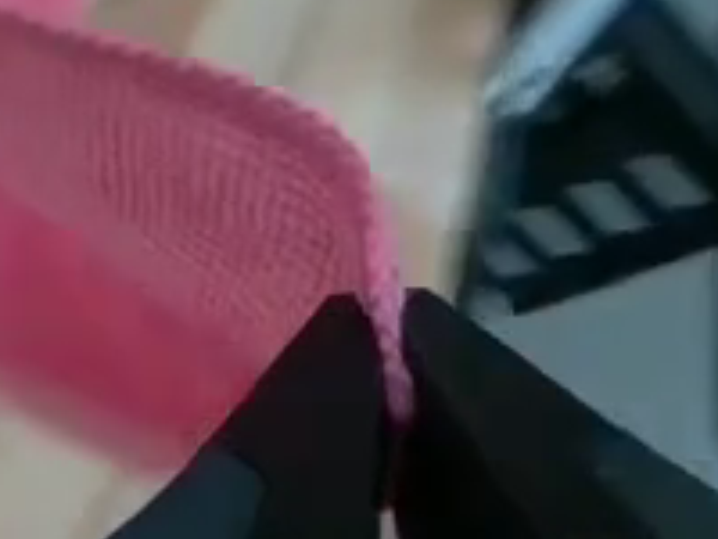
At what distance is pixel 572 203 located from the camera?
733 millimetres

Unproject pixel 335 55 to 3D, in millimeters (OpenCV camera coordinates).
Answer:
(-10, -88, 472)

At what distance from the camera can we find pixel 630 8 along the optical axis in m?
0.64

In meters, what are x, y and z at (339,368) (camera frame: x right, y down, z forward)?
(-0.002, 0.007, 0.088)

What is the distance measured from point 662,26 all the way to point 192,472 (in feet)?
2.12

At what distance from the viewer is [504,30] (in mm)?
583

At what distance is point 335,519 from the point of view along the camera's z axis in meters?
0.07

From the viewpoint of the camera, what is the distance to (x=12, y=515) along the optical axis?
0.30 m

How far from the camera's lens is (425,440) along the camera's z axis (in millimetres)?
87

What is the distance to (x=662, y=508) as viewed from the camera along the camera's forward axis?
6.8 cm

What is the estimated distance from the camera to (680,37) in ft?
2.24

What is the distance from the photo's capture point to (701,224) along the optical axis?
0.72 metres

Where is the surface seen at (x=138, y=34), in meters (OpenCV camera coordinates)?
(-0.077, -0.081, 0.392)
